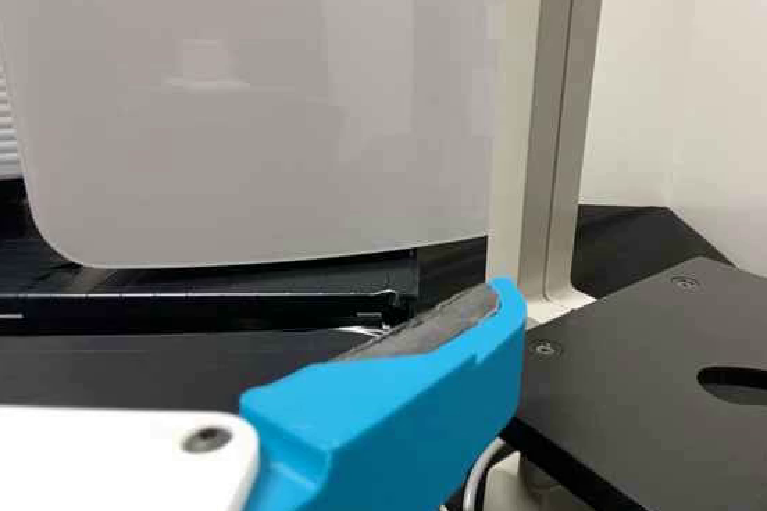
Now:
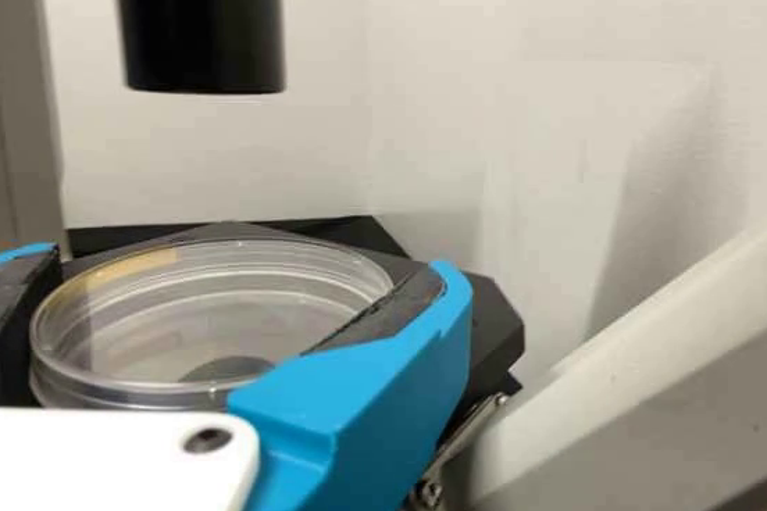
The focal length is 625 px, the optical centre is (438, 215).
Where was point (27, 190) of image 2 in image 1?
[544, 247]
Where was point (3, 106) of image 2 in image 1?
[542, 172]
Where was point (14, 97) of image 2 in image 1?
[550, 164]
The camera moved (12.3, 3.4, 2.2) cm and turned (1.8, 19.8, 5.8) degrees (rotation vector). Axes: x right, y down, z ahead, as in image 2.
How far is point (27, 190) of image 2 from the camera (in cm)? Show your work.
Match in image 1: (544, 247)
Lens distortion: small
With the camera's turn undone = (544, 247) rotated by (-1.8, -19.8, -5.8) degrees = (330, 267)
Disparity in x = 330 - 27 = 303 px
Pixels from centre = 330 - 438 = -108 px
Depth = (focal length × move right - pixels from centre × move ahead) / disparity = (625 × 12.3 - (-108) × 2.2) / 303 = (7687.5 - (-237.6)) / 303 = 7925.1 / 303 = 26.2 cm
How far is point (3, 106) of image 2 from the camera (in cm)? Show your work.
Match in image 1: (542, 172)
Lens distortion: small
With the camera's turn undone = (542, 172) rotated by (-1.8, -19.8, -5.8) degrees = (320, 192)
Disparity in x = 320 - 3 = 317 px
Pixels from centre = 320 - 438 = -118 px
Depth = (focal length × move right - pixels from centre × move ahead) / disparity = (625 × 12.3 - (-118) × 2.2) / 317 = (7687.5 - (-259.6)) / 317 = 7947.1 / 317 = 25.1 cm
